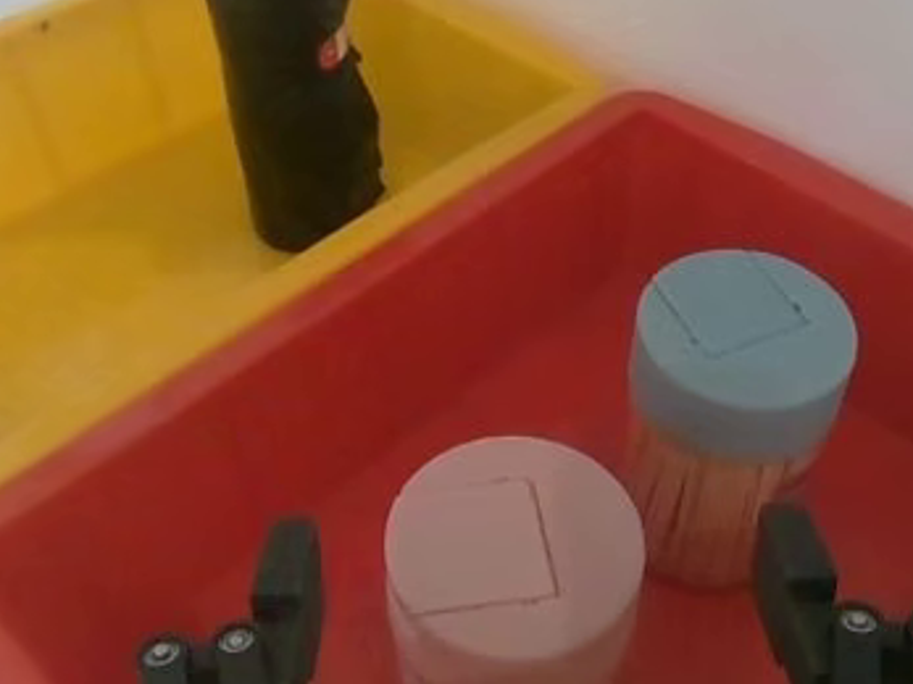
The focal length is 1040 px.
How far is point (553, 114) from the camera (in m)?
0.32
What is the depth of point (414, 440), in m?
0.31
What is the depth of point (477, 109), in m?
0.36
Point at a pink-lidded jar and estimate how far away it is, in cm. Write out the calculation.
Location: (517, 553)
Opposite edges: (388, 603), (637, 591)
Size in pixels = √((637 - 388)² + (603 - 591)²) = 249 px
True size ≈ 4.6 cm
Distance from the camera = focal length × true size / size in pixels = 1040 × 4.6 / 249 = 19.2 cm
